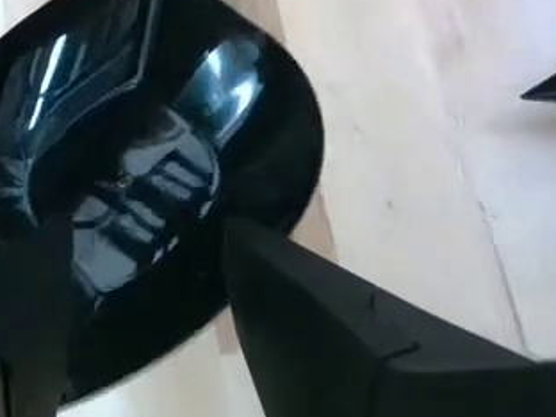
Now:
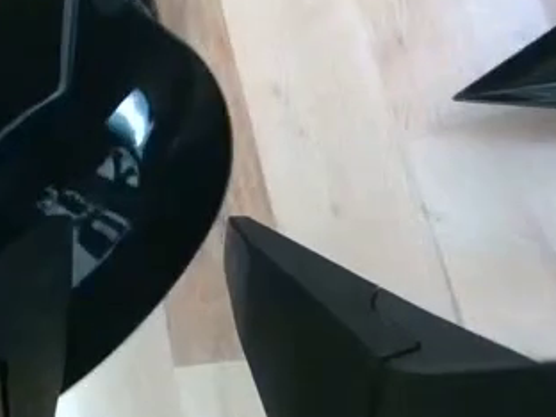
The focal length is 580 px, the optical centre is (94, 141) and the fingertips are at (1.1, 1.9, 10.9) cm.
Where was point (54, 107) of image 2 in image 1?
[129, 94]
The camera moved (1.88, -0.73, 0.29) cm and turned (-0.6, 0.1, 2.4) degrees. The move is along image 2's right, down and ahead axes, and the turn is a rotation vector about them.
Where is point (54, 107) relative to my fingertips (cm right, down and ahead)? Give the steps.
In image 1: (129, 94)
Lens distortion: small
Without the rotation = (129, 94) rotated by (0.6, -0.1, -2.4) degrees = (126, 86)
Parallax in x = 126 - 54 = 72 px
Pixels from centre = 126 - 94 = 32 px
Depth = (focal length * move right - pixels from centre * move ahead) / parallax = (580 * 1.88 - 32 * 0.29) / 72 = (1090.4 - 9.28) / 72 = 1081.12 / 72 = 15.0 cm
Right of the camera = (x - centre x) * depth / focal length = (54 - 94) * 15.0 / 580 = -1.0 cm
Down from the camera = (y - centre y) * depth / focal length = (107 - 141) * 15.0 / 580 = -0.9 cm
From the fingertips = (right, down, depth) - fingertips = (-1.0, -0.9, 15.0) - (1.1, 1.9, 10.9) = (-2.1, -2.8, 4.1) cm
Would the fingertips close on that exact spot? no
